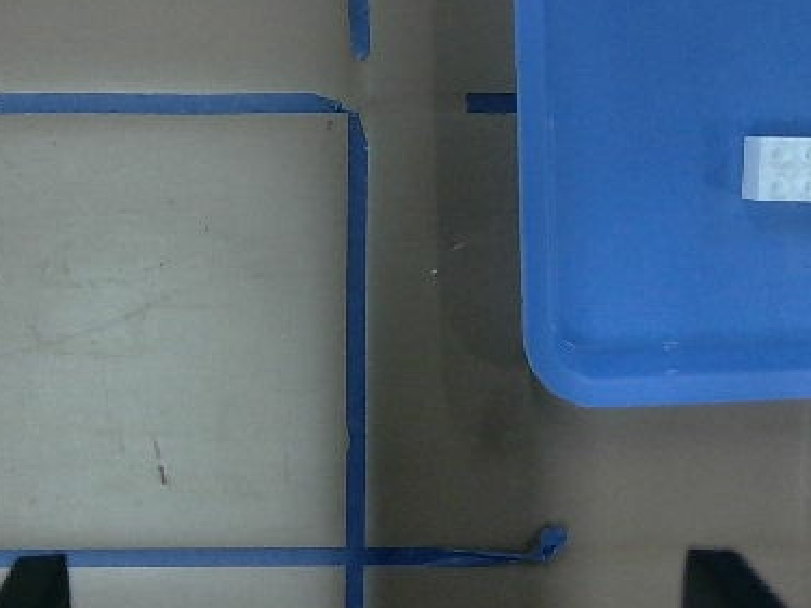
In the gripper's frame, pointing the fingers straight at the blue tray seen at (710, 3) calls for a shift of 0.193 m to the right and 0.119 m up.
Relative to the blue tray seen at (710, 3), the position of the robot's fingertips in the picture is lower.
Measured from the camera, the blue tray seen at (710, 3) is 0.514 m away.
